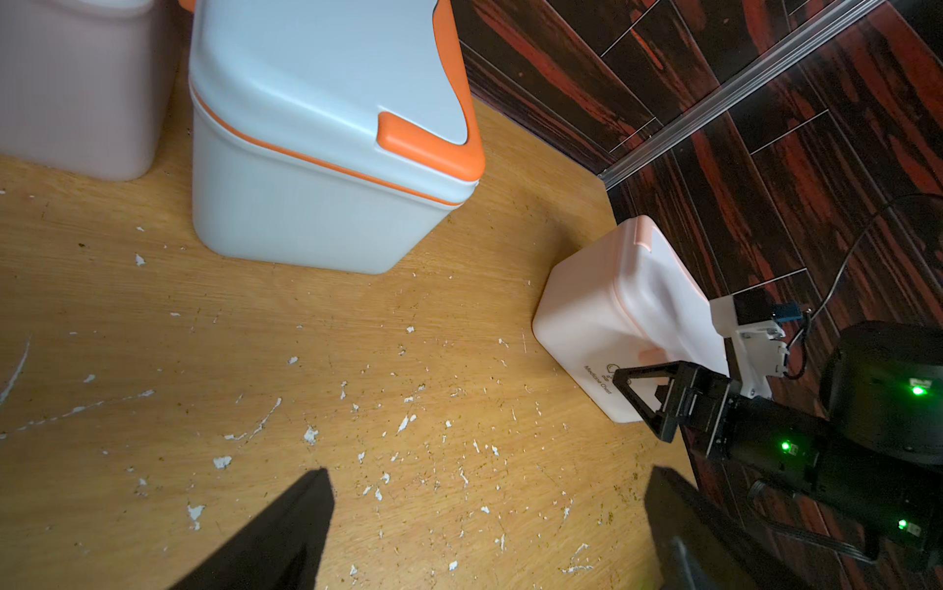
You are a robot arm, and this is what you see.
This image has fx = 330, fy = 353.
1. If the gripper were to line up with the lid @ <339, 80>, would it shift left or right? Reply in plain English.
In this image, the lid @ <339, 80> sits on the gripper's left.
2. How far ahead of the fingertips, along the approach axis, is the lid @ <339, 80>? Reply in plain English.
Measured along the approach axis, the fingertips are short of the lid @ <339, 80> by 0.127 meters.
